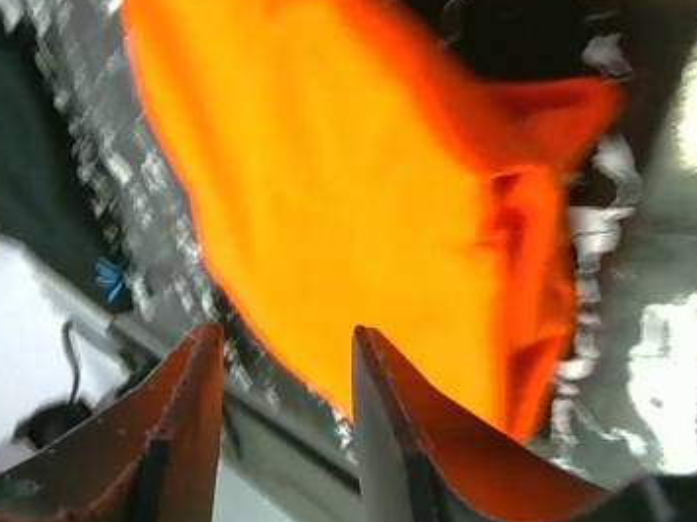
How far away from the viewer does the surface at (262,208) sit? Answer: 13.0 inches
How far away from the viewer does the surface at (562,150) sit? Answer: 8.6 inches
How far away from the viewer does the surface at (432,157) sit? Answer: 7.8 inches
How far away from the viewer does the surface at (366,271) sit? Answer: 11.2 inches
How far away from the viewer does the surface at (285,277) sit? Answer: 13.5 inches
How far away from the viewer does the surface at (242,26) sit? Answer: 10.6 inches
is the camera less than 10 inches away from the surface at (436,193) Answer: yes
